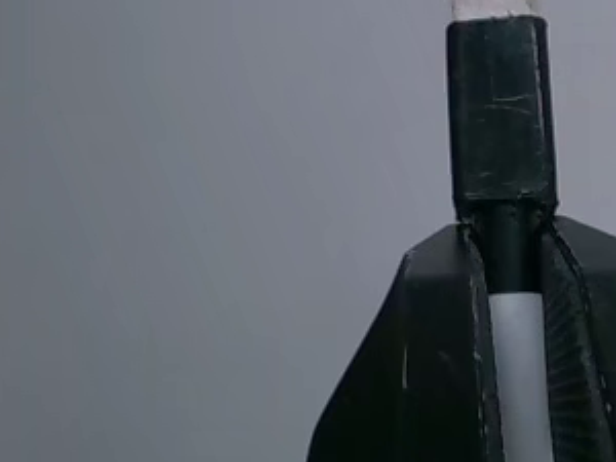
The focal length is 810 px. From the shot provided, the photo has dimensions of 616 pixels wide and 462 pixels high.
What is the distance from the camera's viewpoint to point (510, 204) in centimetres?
9.7

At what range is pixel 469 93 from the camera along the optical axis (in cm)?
10.4

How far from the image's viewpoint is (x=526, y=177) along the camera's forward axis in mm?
98

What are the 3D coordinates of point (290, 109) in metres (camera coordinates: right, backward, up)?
(-0.016, -0.789, 0.118)

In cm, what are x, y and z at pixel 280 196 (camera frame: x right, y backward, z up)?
(-2.5, -80.4, 3.5)

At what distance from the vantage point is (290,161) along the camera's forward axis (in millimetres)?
794

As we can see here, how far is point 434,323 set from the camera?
0.246 ft

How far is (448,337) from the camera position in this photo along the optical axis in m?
0.073

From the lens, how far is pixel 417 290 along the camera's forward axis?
8.1 centimetres

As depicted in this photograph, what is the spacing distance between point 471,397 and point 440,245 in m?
0.031

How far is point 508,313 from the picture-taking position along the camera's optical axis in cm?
9.3

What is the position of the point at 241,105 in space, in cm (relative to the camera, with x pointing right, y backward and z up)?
(-6.4, -81.5, 12.5)

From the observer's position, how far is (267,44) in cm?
79.1
